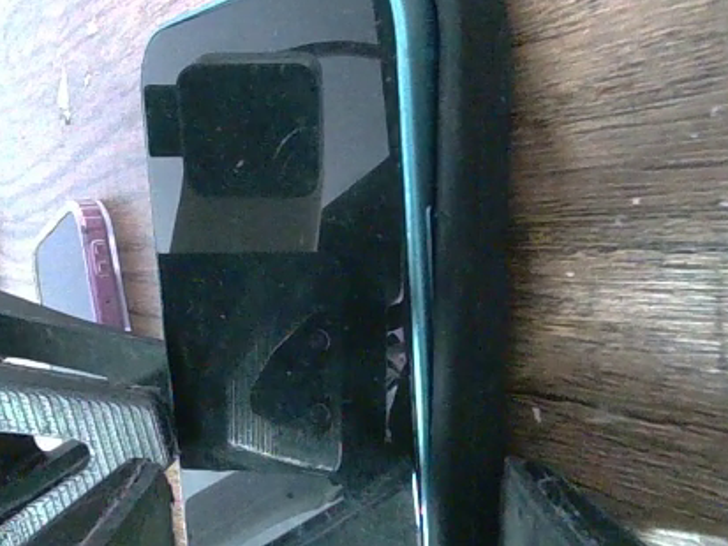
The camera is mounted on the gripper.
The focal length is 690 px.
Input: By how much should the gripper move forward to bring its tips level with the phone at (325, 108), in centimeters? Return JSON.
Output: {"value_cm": 2.3}
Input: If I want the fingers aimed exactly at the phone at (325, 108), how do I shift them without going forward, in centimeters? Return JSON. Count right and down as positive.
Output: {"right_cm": -0.2, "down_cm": -4.9}
